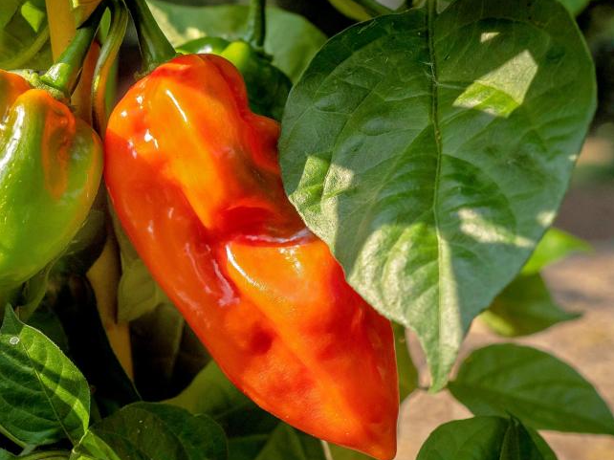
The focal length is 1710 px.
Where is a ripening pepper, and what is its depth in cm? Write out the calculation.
Position in the image: (247, 253)
Endpoints: (140, 82), (379, 457)
Apparent span = √((379 - 140)² + (457 - 82)²) = 445 px
True span ≈ 9.4 cm
Depth = focal length × true span / apparent span = 1710 × 9.4 / 445 = 36.1 cm
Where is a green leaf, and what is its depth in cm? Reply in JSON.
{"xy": [440, 151], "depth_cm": 32.1}
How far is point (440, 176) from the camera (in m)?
0.317
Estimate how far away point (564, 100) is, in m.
0.315
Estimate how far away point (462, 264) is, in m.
0.302
